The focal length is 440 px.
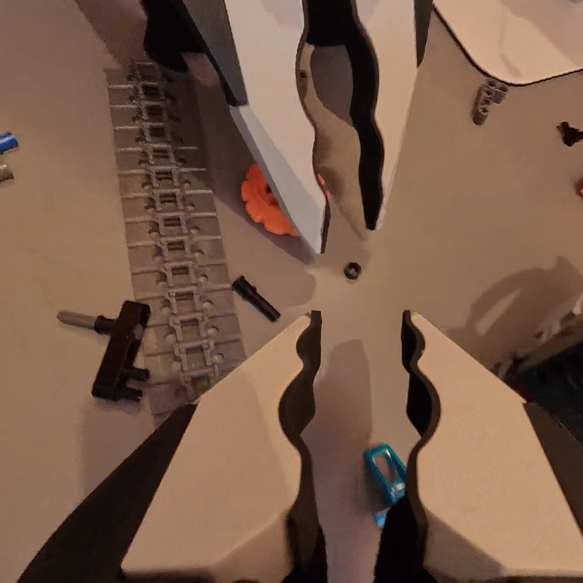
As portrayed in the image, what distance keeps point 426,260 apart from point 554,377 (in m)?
0.101

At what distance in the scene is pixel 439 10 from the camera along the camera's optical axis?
0.297 metres

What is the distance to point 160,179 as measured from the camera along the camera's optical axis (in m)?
0.222

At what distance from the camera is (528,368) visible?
135mm

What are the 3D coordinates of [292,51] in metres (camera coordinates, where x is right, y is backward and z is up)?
(0.003, -0.157, 0.075)

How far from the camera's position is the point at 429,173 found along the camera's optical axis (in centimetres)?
24.3

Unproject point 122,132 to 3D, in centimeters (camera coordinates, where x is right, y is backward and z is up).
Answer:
(-7.4, -23.0, 6.9)

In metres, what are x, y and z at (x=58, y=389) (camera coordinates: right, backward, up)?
(-0.085, -0.177, -0.039)

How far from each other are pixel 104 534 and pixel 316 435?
0.117 m

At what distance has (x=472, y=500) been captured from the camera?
0.064m

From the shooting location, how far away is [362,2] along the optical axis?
0.162m

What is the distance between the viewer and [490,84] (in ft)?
0.891

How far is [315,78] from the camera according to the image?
0.219 meters

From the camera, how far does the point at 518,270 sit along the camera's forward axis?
0.220 m
